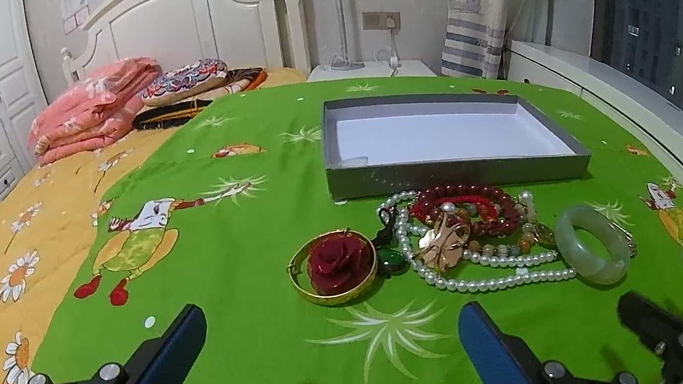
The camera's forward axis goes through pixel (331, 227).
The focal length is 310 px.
What are the camera-frame x, y, z coordinates of the red fabric rose, in cm? The axes are x right, y up, z backward.

(0.5, -2.5, -19.3)

